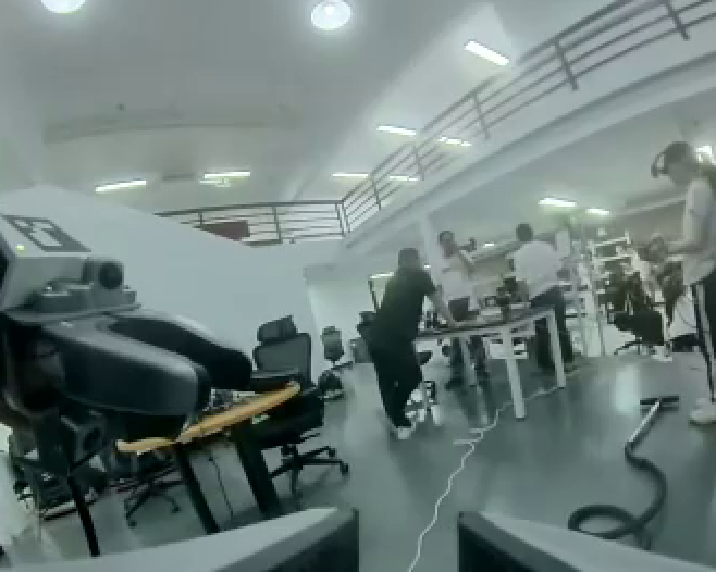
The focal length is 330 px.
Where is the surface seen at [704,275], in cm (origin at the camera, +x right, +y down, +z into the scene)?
(162.7, -13.3, 106.6)

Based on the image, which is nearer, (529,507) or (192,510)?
(529,507)

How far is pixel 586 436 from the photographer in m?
1.445

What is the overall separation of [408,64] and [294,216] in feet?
11.361

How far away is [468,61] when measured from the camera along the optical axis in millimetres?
5258

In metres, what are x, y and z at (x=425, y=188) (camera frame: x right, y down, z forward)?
(0.915, -1.393, 4.526)

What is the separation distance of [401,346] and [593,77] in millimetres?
3386

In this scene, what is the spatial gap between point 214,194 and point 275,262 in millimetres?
4838

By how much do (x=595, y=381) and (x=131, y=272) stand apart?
15.533ft

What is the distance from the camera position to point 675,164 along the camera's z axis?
3.927 ft

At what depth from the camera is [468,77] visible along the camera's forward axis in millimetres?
5685

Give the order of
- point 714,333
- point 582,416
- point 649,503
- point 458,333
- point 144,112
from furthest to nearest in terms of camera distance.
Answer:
1. point 144,112
2. point 458,333
3. point 582,416
4. point 714,333
5. point 649,503

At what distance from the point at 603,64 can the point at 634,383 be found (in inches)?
124.16

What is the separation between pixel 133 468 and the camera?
6.202ft

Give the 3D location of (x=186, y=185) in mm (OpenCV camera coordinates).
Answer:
(-4045, -2417, 7487)

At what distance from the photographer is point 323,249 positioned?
6.409m

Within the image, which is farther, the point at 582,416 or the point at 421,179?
the point at 421,179

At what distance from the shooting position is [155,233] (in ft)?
12.118

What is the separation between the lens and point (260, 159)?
7.577 m

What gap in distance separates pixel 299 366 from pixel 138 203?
752.3 centimetres

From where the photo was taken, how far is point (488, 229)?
5.529 metres

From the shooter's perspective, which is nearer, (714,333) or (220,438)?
(714,333)

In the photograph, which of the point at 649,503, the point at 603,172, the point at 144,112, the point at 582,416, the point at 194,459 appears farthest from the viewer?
the point at 144,112
